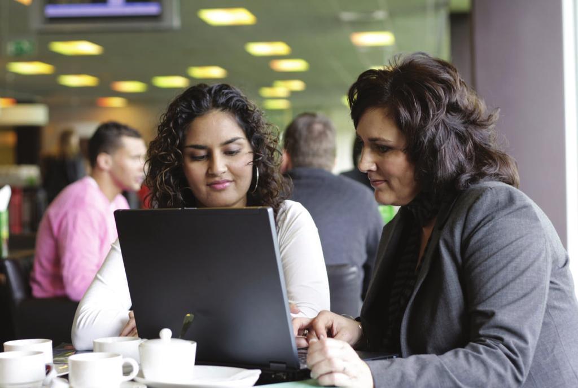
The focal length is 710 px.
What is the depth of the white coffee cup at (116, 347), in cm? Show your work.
Opposite edges: (93, 341), (139, 354)
Actual size across the view ~ 9.2 cm
Apparent size = sqrt((139 - 93)**2 + (354 - 341)**2) = 48 px
Depth = focal length * actual size / apparent size = 710 * 9.2 / 48 = 136.1 cm
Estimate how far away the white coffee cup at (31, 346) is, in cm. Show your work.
Opposite edges: (3, 351), (53, 351)
Actual size across the view ~ 9.4 cm
Apparent size = 53 - 3 = 50 px
Depth = focal length * actual size / apparent size = 710 * 9.4 / 50 = 133.5 cm
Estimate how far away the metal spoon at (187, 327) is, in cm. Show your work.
Opposite edges: (190, 313), (182, 338)
Actual size across the view ~ 5.1 cm
Apparent size = sqrt((190 - 182)**2 + (338 - 313)**2) = 26 px
Depth = focal length * actual size / apparent size = 710 * 5.1 / 26 = 139.3 cm
